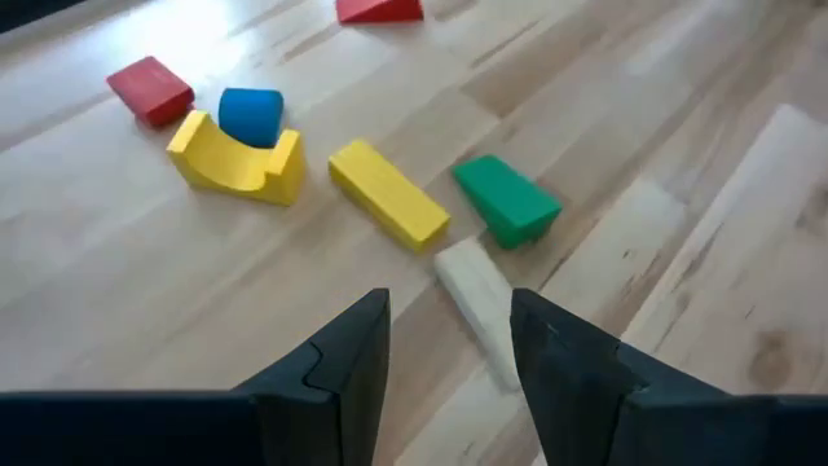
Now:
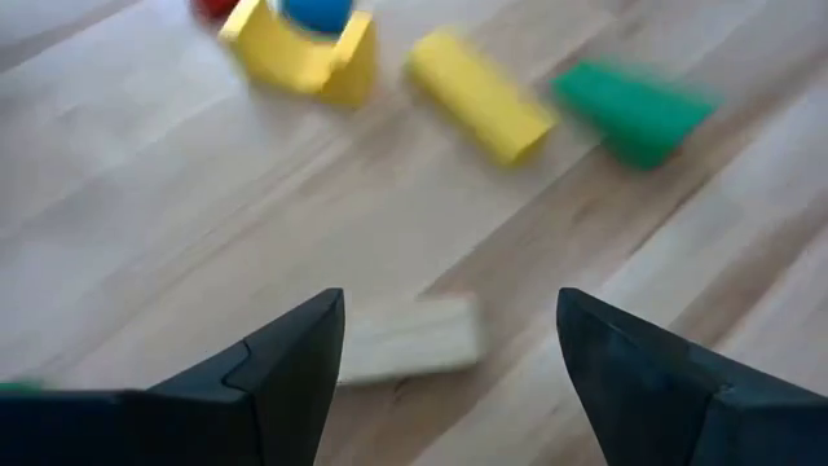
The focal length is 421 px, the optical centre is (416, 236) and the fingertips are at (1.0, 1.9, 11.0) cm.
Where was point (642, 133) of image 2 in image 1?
[517, 220]
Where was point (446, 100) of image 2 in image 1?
[365, 198]
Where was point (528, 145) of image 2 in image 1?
[433, 232]
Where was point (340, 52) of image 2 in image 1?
[274, 163]
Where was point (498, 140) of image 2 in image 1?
[410, 228]
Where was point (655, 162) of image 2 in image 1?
[528, 243]
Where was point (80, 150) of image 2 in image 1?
[26, 254]
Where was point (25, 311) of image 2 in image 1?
out of view
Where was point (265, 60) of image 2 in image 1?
[207, 170]
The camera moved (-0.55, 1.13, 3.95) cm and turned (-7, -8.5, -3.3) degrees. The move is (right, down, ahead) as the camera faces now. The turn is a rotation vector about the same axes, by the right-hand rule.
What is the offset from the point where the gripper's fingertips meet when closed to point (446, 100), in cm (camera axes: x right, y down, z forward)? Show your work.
Match in image 1: (365, 198)
Lens distortion: small
With the camera's turn undone = (365, 198) rotated by (7, 8.5, 3.3) degrees = (431, 145)
Disparity in y = 145 − 100 = 45 px
Pixels from centre = 145 − 236 = -91 px
Depth = (focal length × move down − pixels from centre × move ahead) / disparity = (421 × 1.13 − (-91) × 3.95) / 45 = (475.73 − (-359.45)) / 45 = 835.18 / 45 = 18.6 cm
Right of the camera = (x − centre x) × depth / focal length = (446 − 416) × 18.6 / 421 = 1.3 cm
Down from the camera = (y − centre y) × depth / focal length = (100 − 236) × 18.6 / 421 = -6.0 cm
Offset = (right, down, depth) − fingertips = (1.3, -6.0, 18.6) − (1.0, 1.9, 11.0) = (0.3, -7.9, 7.6) cm
Between the fingers? no
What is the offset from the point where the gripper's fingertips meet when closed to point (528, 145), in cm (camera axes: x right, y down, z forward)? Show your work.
Match in image 1: (433, 232)
Lens distortion: small
With the camera's turn undone = (433, 232) rotated by (7, 8.5, 3.3) degrees = (499, 183)
Disparity in y = 183 − 145 = 38 px
Pixels from centre = 183 − 236 = -53 px
Depth = (focal length × move down − pixels from centre × move ahead) / disparity = (421 × 1.13 − (-53) × 3.95) / 38 = (475.73 − (-209.35)) / 38 = 685.08 / 38 = 18.0 cm
Right of the camera = (x − centre x) × depth / focal length = (528 − 416) × 18.0 / 421 = 4.8 cm
Down from the camera = (y − centre y) × depth / focal length = (145 − 236) × 18.0 / 421 = -3.9 cm
Offset = (right, down, depth) − fingertips = (4.8, -3.9, 18.0) − (1.0, 1.9, 11.0) = (3.8, -5.8, 7.0) cm
Between the fingers? no
